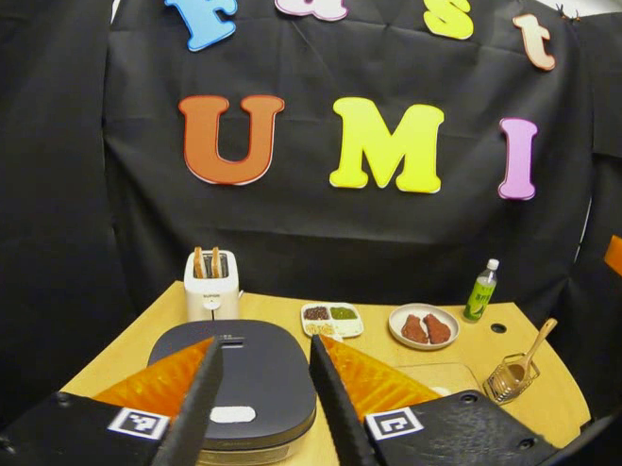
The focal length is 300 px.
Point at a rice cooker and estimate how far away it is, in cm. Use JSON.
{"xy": [251, 364], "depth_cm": 31.9}
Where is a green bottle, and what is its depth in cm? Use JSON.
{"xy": [480, 291], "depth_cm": 58.8}
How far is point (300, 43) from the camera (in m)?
0.76
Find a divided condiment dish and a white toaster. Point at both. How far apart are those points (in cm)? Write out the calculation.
Divided condiment dish: pixel (332, 320), depth ~ 67.3 cm
White toaster: pixel (211, 286), depth ~ 56.4 cm
Offset in the image plane ~ 29.5 cm
Depth offset = 67.3 - 56.4 = 10.9 cm
Total distance = sqrt(offset in the image plane**2 + depth offset**2) = sqrt(29.5**2 + 10.9**2) = 31.4 cm
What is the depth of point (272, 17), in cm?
74.8
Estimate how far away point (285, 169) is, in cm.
84.6
